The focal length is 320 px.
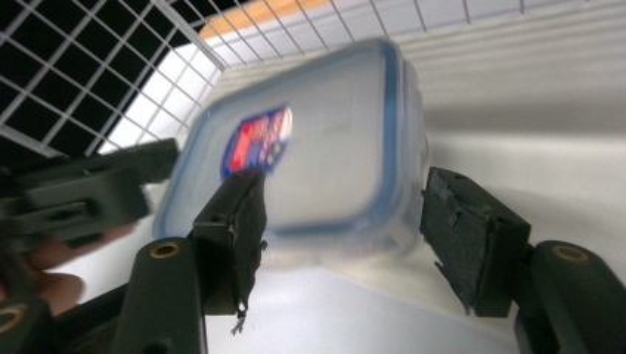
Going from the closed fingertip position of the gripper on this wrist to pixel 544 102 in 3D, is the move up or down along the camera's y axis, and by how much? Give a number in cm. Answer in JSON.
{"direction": "up", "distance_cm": 3.9}

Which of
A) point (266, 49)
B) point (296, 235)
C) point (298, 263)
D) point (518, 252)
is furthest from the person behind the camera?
point (266, 49)

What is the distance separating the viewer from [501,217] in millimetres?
67

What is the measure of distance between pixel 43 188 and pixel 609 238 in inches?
7.91

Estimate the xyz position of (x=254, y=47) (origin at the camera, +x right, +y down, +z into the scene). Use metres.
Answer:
(-0.057, -0.128, 0.318)

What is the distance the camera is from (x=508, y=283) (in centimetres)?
6.8

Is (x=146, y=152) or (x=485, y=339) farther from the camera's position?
(x=146, y=152)

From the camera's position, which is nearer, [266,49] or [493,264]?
[493,264]

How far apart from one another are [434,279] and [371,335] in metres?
0.039

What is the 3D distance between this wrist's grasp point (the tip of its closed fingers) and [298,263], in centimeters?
8.0

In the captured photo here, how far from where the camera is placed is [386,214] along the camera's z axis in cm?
9.9

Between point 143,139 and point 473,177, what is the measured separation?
368 mm

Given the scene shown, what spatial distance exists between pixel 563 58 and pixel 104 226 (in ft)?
0.691

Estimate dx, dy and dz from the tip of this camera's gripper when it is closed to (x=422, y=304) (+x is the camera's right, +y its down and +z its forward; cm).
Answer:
(3.8, 4.8, 2.3)

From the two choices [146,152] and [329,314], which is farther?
[146,152]

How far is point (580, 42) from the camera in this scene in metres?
0.143

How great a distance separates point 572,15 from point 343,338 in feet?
0.614

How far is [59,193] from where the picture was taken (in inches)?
4.82

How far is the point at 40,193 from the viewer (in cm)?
12.1

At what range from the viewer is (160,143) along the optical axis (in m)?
0.180

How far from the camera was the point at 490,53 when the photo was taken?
6.56 inches

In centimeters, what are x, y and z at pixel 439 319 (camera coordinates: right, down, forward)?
(5.1, 5.8, 12.9)

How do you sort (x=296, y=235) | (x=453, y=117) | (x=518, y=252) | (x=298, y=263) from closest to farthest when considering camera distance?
(x=518, y=252) < (x=296, y=235) < (x=453, y=117) < (x=298, y=263)

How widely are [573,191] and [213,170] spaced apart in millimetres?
150

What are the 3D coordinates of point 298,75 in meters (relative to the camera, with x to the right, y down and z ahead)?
(-0.007, -0.049, 0.156)

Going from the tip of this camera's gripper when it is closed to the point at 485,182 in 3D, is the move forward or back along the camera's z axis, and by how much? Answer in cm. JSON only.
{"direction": "forward", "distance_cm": 2.2}

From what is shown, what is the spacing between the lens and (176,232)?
14.3 cm
